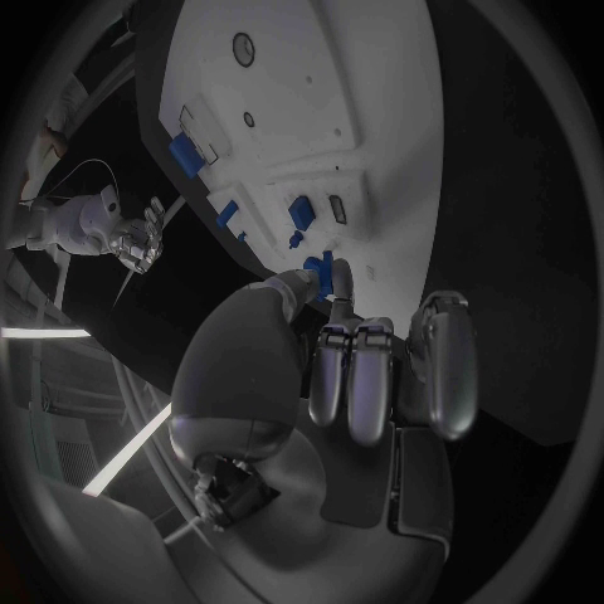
1. Please tell me whether pixel (290, 152) or pixel (398, 287) is farther from the camera. Reply in plain English.
Pixel (398, 287).
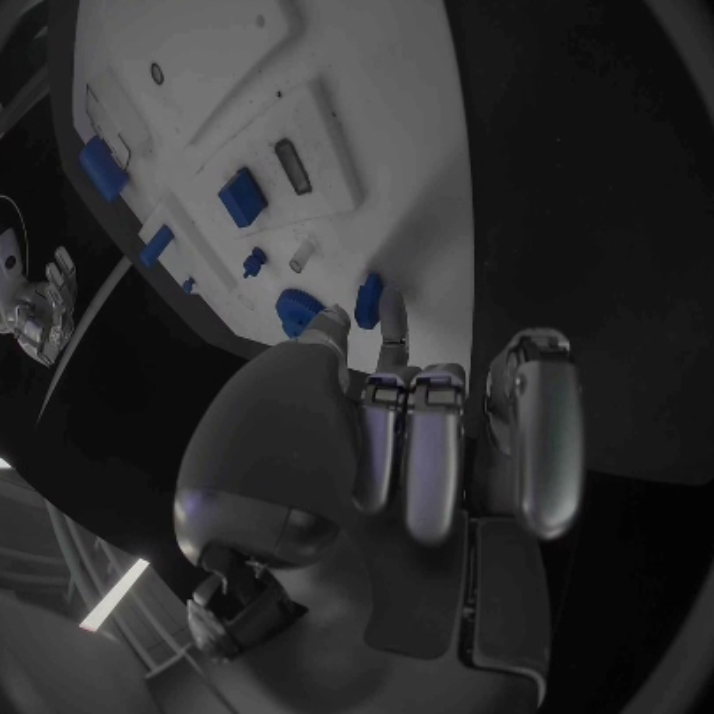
2. Please tell me whether pixel (388, 92) or pixel (349, 168) is farther from the camera. Reply in plain English.
Pixel (349, 168).
